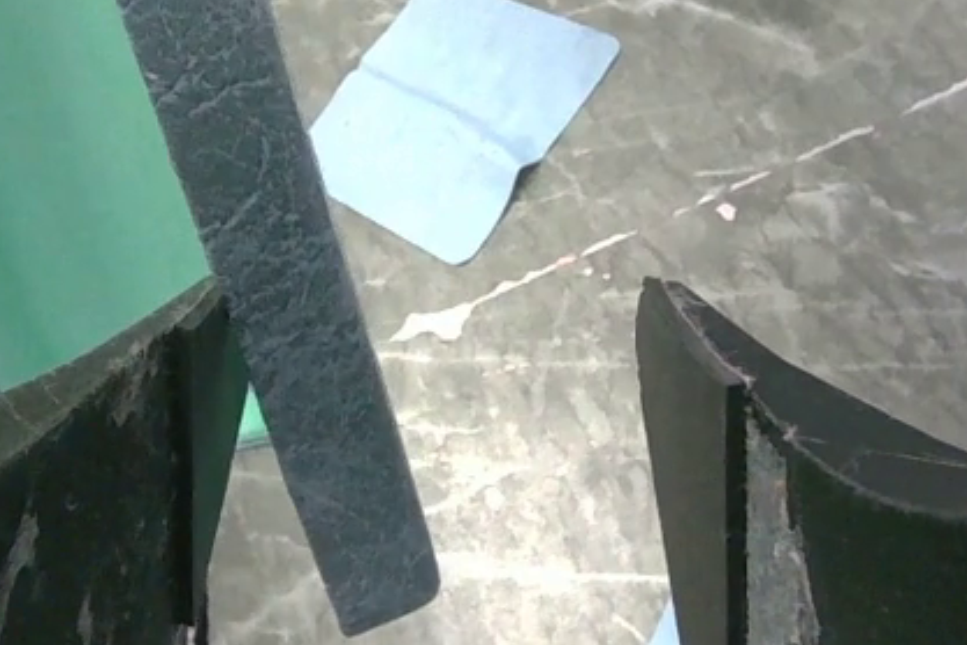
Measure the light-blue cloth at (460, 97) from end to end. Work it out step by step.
True size ≈ 13.0 cm
Edge pixels: (373, 218), (525, 8)
Size in pixels = √((525 − 373)² + (218 − 8)²) = 259 px
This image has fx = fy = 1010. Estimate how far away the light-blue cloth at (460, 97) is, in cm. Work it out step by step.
Depth = focal length × true size ÷ size in pixels = 1010 × 13.0 ÷ 259 = 50.7 cm
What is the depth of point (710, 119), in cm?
42.3
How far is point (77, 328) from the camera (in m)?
0.218
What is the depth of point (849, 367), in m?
0.344
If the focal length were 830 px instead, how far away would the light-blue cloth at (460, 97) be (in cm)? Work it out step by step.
Depth = focal length × true size ÷ size in pixels = 830 × 13.0 ÷ 259 = 41.7 cm
